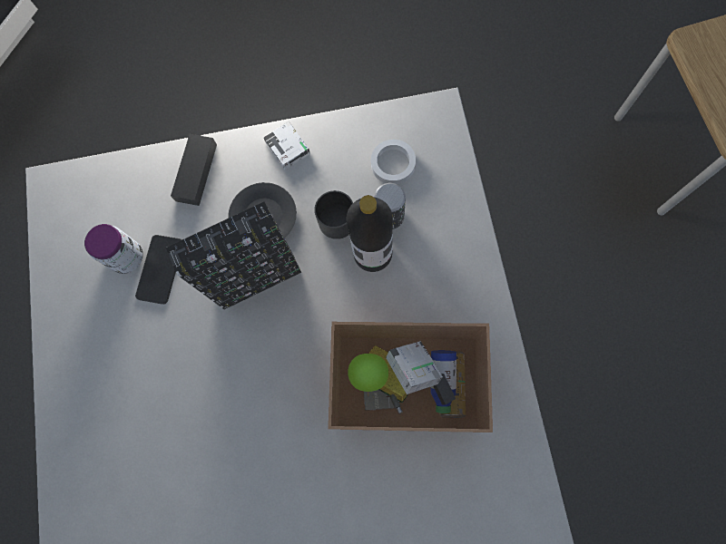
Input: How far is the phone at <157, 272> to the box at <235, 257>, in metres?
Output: 0.36 meters
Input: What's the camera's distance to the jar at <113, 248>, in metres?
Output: 1.26 meters
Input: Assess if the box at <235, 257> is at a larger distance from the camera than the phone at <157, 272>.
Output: No
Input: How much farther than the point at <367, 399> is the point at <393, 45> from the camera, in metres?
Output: 1.05 meters
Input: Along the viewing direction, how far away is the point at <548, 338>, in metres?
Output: 1.99 meters
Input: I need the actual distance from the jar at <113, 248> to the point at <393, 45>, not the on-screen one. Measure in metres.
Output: 1.47 meters
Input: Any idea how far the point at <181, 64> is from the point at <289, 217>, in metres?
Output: 1.28 meters
